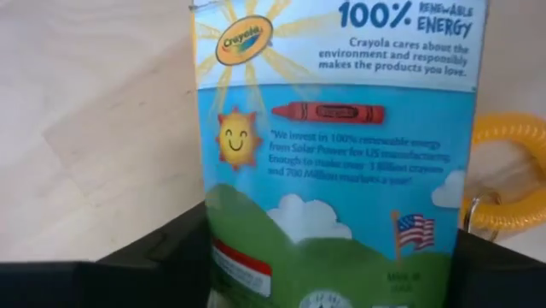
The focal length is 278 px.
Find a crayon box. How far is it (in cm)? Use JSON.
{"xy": [333, 163], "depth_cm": 5.9}
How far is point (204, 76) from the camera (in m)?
0.07
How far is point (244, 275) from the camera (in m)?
0.07
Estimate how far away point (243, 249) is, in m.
0.07
